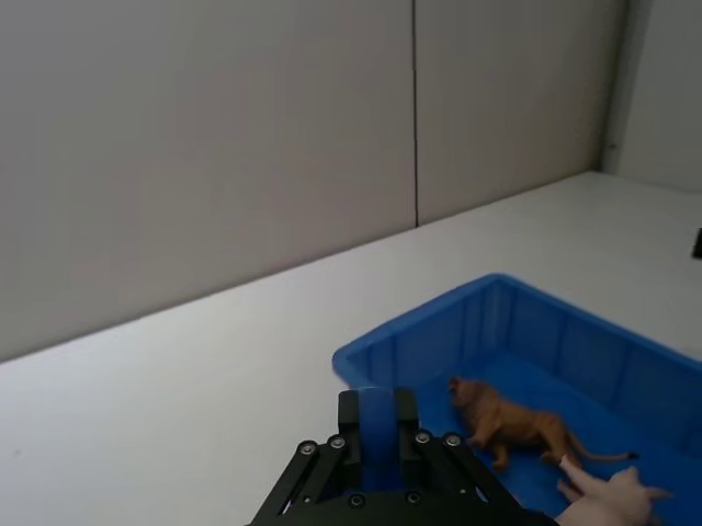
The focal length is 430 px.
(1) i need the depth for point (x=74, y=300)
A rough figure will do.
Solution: approximately 43 cm
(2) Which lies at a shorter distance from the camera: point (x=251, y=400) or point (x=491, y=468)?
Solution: point (x=491, y=468)
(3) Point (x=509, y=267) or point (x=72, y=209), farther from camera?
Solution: point (x=509, y=267)
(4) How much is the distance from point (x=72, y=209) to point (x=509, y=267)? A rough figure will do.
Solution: approximately 47 cm
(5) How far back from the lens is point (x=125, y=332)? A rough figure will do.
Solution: approximately 44 cm
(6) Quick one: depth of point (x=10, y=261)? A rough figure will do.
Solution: approximately 39 cm
